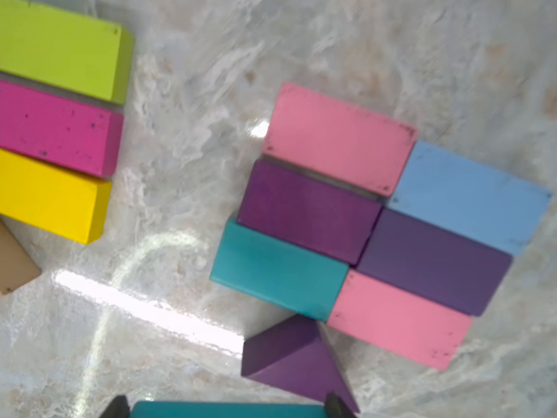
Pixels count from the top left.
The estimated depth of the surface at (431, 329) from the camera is 6.3in.
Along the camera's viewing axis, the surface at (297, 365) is 5.7in out.
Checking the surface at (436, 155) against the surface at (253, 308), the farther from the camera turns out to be the surface at (253, 308).
